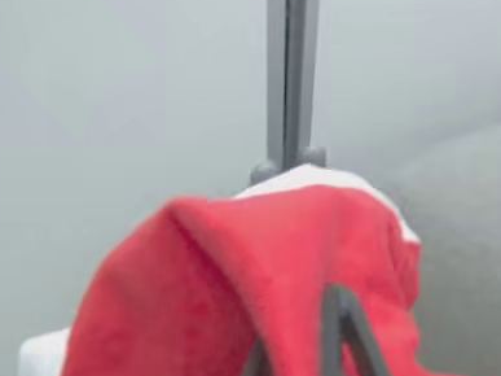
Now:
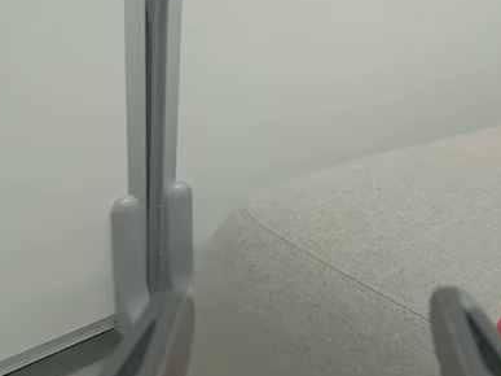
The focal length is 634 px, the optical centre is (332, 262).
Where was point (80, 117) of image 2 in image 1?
[225, 86]
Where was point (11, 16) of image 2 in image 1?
out of view
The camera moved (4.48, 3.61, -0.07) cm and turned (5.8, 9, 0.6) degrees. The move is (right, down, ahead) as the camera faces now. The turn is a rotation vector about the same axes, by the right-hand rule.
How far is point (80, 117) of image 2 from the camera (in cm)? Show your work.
In image 1: (225, 86)
Lens distortion: small
Without the rotation = (225, 86) rotated by (-5.8, -9, -0.6) degrees = (121, 150)
Parallax in x = 121 − 80 = 41 px
Pixels from centre = 121 − 332 = -211 px
Depth = (focal length × move right − pixels from centre × move ahead) ÷ parallax = (634 × 4.48 − (-211) × (-0.07)) ÷ 41 = (2840.32 − 14.77) ÷ 41 = 2825.55 ÷ 41 = 68.9 cm
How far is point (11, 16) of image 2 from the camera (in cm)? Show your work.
In image 1: out of view, so can't triangulate
Depth ≈ 58.7 cm
